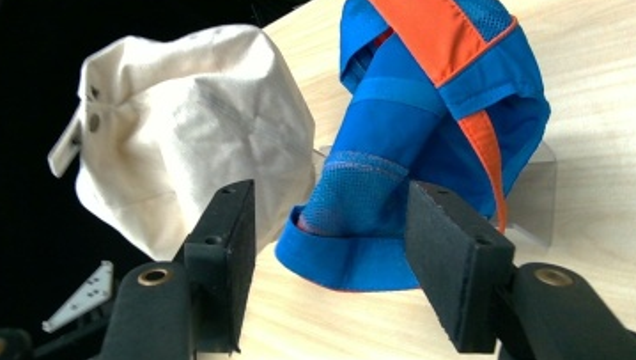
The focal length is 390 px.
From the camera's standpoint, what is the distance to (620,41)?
278mm

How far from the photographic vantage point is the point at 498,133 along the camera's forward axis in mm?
219

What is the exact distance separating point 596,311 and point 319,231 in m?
0.159

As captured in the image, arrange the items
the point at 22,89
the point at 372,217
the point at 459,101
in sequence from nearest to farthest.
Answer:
the point at 459,101 < the point at 372,217 < the point at 22,89

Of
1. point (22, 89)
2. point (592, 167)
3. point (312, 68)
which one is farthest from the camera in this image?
point (22, 89)

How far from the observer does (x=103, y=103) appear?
0.266 m

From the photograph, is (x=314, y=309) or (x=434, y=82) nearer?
(x=434, y=82)

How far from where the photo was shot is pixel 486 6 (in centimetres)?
20.6

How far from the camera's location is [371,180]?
0.196m

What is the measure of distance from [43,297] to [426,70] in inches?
51.49

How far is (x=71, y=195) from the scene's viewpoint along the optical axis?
112.8 cm

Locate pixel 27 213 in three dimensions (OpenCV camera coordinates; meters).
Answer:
(-0.827, 0.096, 1.046)

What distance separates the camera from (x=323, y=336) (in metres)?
0.385

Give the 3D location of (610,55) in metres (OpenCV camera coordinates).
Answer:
(0.204, -0.087, 0.279)

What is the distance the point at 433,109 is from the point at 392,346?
0.222 m

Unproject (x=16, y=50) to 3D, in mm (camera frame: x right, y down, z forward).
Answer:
(-825, -355, 1011)

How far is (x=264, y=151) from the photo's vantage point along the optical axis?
0.946ft

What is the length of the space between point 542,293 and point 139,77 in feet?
0.959

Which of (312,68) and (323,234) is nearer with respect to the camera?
(323,234)

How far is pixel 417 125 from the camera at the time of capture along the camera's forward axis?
195mm

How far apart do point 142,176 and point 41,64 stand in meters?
1.066

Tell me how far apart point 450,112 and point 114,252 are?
4.262ft

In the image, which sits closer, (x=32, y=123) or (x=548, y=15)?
(x=548, y=15)
